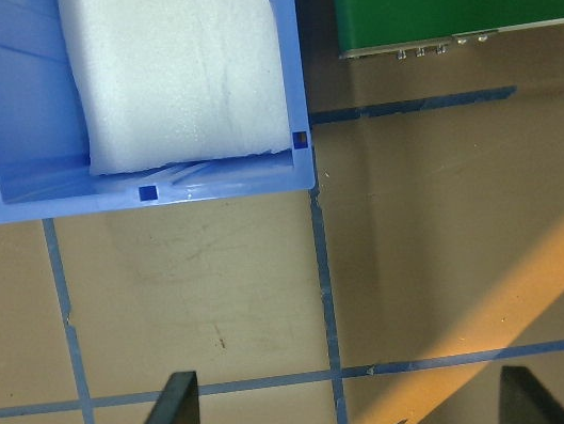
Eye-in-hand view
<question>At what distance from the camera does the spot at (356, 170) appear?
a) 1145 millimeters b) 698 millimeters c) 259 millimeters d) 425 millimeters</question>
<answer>d</answer>
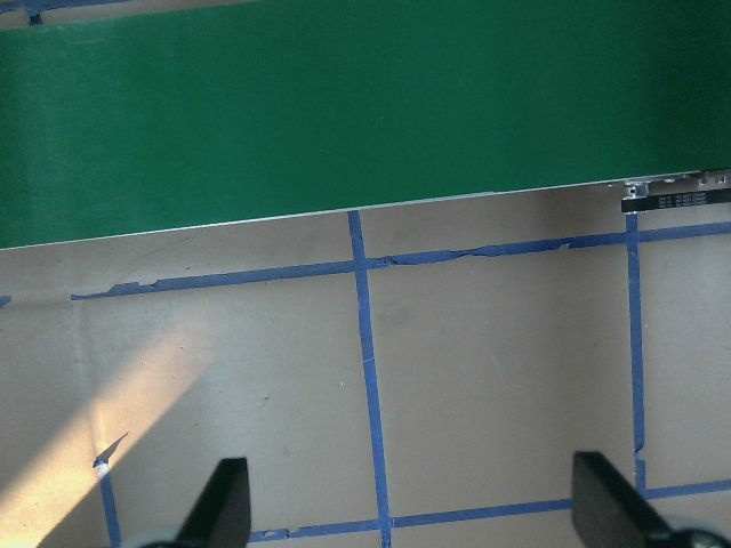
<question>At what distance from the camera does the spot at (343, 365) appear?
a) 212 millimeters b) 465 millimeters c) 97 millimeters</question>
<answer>b</answer>
